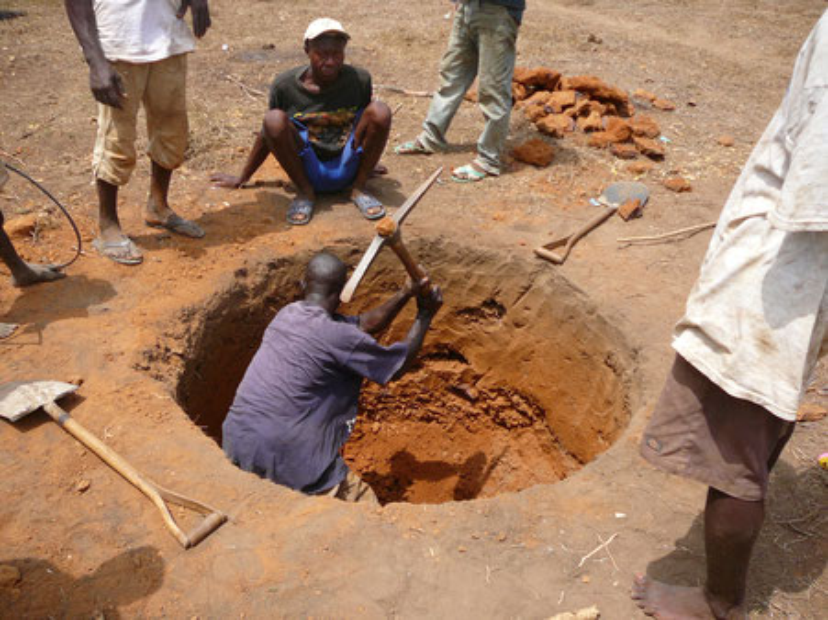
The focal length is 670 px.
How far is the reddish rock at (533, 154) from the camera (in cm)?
525.2
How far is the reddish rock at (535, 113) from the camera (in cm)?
592.2
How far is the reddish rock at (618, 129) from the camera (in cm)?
553.9
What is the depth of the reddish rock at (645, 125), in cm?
570.5
